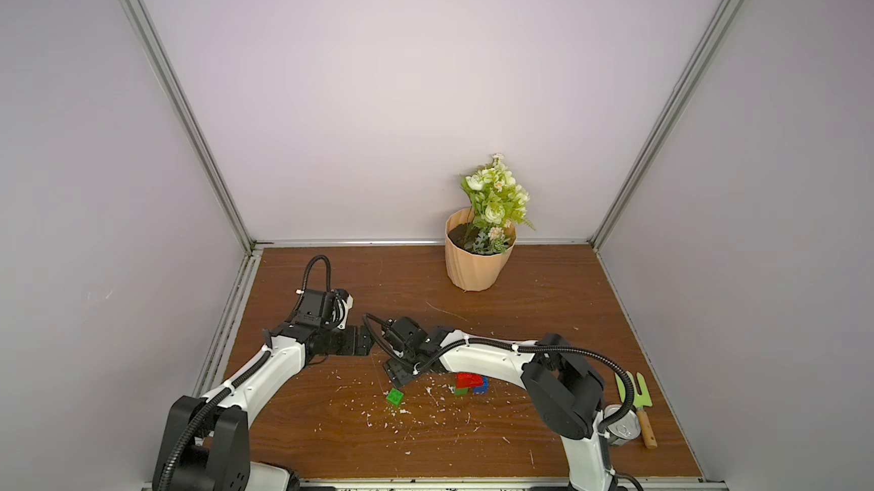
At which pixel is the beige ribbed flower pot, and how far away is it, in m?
(469, 271), 1.003 m
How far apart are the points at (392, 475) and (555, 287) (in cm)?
71.8
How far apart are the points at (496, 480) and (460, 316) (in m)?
0.416
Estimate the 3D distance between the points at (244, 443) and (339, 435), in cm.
43.4
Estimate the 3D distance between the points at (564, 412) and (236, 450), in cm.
42.1
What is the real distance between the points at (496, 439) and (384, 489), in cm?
27.4
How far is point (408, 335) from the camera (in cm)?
73.6
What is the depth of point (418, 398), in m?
0.895
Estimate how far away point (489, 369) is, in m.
0.587
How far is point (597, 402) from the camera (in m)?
0.536
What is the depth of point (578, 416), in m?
0.500
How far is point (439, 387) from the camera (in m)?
0.915
